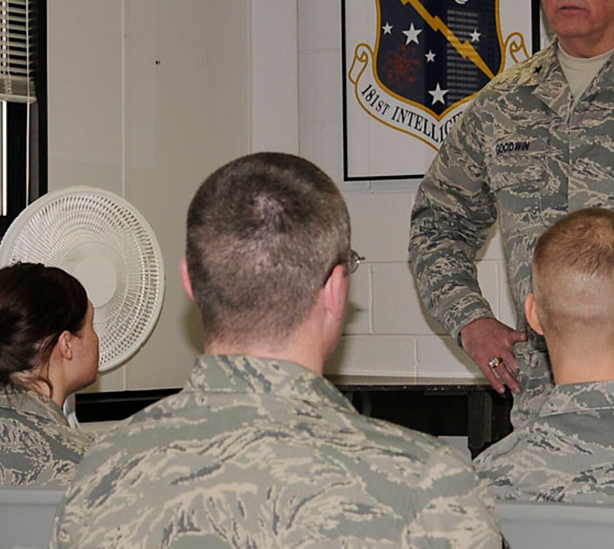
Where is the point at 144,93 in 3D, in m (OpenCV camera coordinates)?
(-0.56, -0.62, 5.08)

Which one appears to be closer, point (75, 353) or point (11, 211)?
point (75, 353)

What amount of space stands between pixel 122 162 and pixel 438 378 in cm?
132

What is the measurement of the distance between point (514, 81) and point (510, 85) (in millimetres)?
13

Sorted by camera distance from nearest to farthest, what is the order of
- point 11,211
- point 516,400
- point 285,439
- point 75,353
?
point 285,439 < point 75,353 < point 516,400 < point 11,211

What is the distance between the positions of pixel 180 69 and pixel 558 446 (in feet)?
11.1

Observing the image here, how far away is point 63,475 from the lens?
276 centimetres

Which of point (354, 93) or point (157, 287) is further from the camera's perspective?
point (354, 93)

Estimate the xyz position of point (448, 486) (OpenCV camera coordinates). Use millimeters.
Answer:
(135, 203, 1399)

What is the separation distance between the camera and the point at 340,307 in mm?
1656

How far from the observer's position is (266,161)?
5.48 ft

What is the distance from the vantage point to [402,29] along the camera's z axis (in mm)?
5215

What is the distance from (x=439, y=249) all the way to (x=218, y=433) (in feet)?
8.29

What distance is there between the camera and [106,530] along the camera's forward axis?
1.51 metres

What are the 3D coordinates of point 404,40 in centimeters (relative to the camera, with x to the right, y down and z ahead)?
(34, -82, 521)

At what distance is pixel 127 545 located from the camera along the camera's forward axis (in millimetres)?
1488

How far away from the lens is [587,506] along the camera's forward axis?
1726 millimetres

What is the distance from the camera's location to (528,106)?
3.67 metres

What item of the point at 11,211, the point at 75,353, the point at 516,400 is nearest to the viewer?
the point at 75,353

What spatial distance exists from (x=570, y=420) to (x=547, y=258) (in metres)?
0.32

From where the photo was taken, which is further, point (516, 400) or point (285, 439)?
point (516, 400)

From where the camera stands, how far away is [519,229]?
11.9ft

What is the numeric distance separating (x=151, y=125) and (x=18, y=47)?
620 mm
